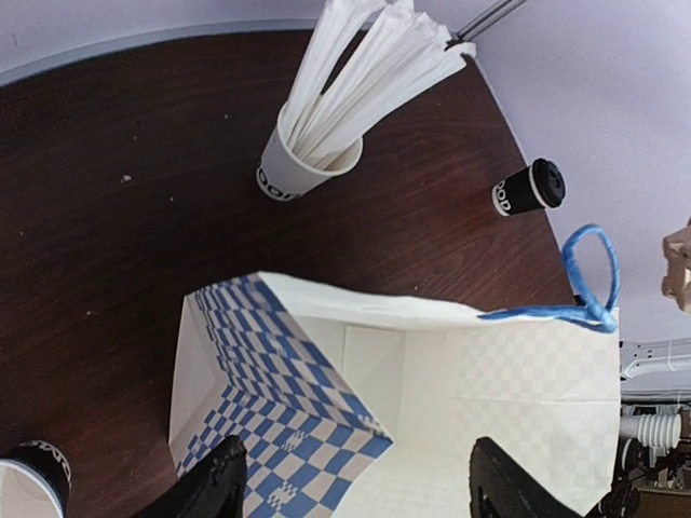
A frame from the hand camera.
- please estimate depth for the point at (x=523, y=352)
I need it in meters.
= 0.303
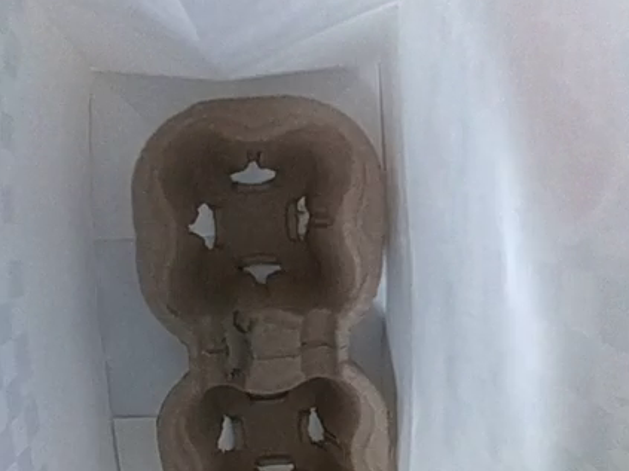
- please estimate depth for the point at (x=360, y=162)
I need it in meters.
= 0.219
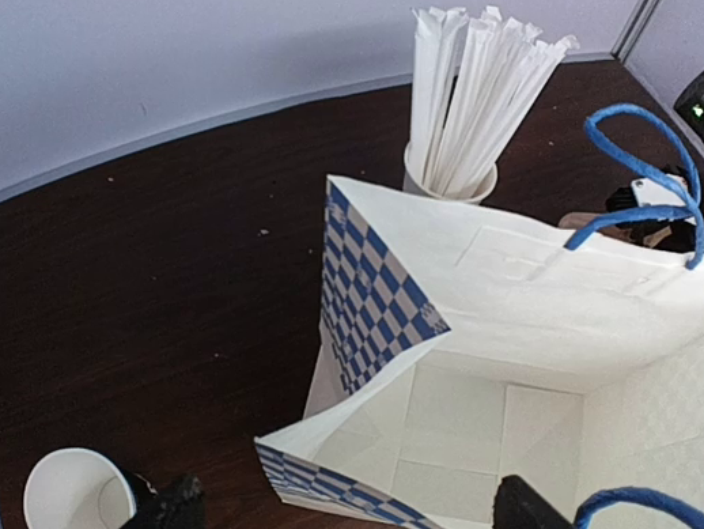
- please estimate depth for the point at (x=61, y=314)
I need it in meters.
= 0.416
